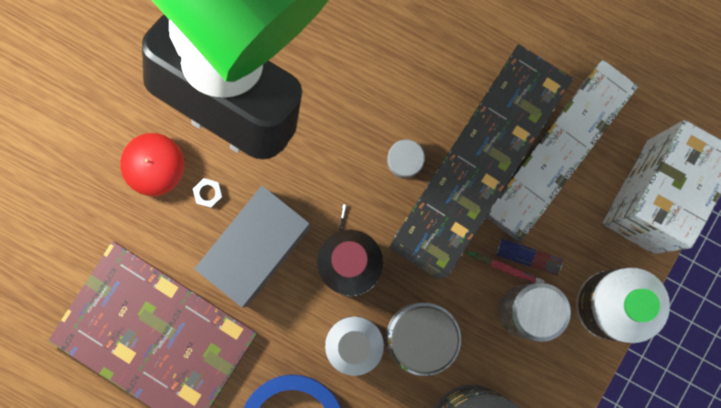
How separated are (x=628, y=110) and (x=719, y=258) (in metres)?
0.982

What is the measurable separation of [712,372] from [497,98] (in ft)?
3.998

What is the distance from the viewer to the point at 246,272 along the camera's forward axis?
1.303 m

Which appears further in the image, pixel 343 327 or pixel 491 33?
pixel 491 33

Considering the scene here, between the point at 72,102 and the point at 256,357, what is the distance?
0.320m

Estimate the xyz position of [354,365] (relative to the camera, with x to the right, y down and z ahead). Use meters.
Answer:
(-0.006, 0.149, 1.246)

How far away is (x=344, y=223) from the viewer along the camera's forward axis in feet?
4.487

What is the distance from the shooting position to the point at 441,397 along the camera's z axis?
4.445 feet

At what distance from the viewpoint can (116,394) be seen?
135.5 cm

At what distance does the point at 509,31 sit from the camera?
1382mm

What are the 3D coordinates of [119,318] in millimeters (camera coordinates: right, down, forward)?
(-239, 113, 1342)

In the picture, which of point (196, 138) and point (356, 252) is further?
point (196, 138)

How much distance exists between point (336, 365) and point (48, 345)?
30.8 centimetres

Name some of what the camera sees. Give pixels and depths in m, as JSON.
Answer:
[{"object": "box", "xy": [561, 150], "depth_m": 1.335}, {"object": "pen", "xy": [505, 268], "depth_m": 1.357}]

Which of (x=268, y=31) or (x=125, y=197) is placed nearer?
(x=268, y=31)

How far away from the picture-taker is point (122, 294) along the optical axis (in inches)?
52.89

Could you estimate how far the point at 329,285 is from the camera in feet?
4.001

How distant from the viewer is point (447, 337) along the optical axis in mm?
1239
